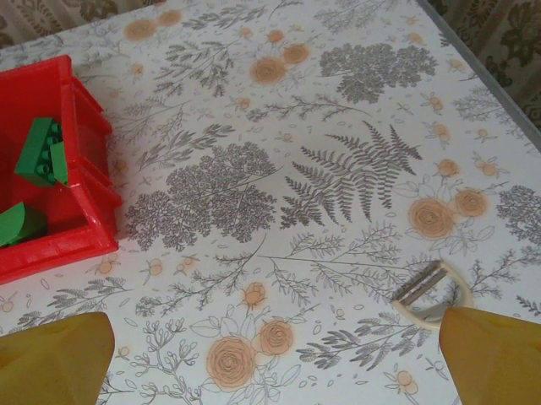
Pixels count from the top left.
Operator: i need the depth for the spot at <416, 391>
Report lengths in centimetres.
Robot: 25.0 centimetres
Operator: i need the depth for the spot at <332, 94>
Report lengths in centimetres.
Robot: 36.3 centimetres
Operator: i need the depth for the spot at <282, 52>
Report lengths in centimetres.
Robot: 39.0 centimetres
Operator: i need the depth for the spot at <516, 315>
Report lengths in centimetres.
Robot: 26.7 centimetres
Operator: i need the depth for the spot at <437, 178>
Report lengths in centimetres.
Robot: 31.7 centimetres
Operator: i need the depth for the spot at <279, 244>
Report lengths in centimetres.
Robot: 30.1 centimetres
